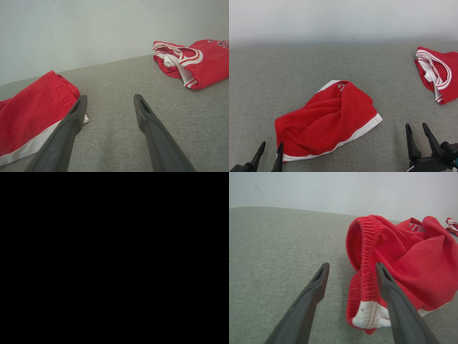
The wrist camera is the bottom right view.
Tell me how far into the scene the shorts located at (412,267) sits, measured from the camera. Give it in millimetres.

120 millimetres.

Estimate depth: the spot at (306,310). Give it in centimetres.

6.6 centimetres.

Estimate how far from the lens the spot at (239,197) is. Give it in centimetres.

43.8 centimetres.

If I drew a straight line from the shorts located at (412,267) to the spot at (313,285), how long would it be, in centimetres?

10.2 centimetres.

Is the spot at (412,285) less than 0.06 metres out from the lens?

No.

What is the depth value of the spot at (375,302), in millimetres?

93 millimetres.

